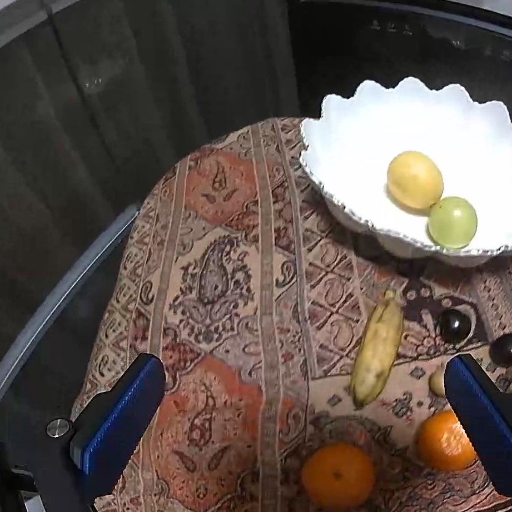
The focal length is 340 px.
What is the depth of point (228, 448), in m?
0.23
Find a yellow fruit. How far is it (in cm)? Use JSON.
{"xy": [414, 181], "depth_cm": 31.1}
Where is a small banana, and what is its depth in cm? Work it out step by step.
Pixel: (378, 352)
Edge pixels: (360, 345), (396, 356)
Span in pixels = sqrt((396 - 360)**2 + (356 - 345)**2) = 38 px
Real span ~ 2.8 cm
Distance = focal length * real span / span in pixels = 340 * 2.8 / 38 = 25.1 cm
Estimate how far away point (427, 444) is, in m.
0.19
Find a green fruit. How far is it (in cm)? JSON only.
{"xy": [452, 224], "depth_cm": 28.8}
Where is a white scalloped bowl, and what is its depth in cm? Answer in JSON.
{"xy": [492, 163], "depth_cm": 36.0}
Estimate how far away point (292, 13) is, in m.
0.52
